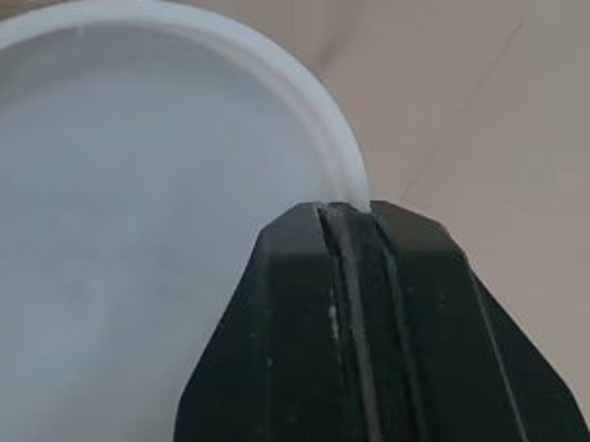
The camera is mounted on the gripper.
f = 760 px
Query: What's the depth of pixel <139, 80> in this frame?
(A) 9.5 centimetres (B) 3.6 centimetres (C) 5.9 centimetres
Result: (A)
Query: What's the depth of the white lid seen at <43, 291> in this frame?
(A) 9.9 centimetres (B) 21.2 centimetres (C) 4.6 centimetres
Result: (A)
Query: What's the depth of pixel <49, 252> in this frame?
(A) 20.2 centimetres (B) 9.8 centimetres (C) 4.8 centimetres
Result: (B)
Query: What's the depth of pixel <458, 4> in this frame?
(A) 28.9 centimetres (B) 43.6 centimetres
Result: (A)
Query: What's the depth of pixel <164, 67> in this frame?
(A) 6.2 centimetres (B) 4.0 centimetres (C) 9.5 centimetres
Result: (C)
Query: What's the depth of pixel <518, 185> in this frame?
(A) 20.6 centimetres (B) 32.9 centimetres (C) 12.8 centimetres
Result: (B)
